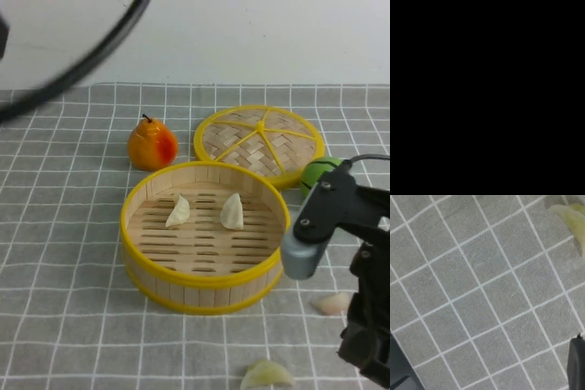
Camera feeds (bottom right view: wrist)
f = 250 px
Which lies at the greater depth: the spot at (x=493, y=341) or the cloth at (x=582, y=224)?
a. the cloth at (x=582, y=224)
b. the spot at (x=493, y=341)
b
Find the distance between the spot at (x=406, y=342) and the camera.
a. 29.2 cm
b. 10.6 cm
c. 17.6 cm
a
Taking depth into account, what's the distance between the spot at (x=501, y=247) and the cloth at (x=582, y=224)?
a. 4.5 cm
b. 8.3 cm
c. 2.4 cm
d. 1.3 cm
b
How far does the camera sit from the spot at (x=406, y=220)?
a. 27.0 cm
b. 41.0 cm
a
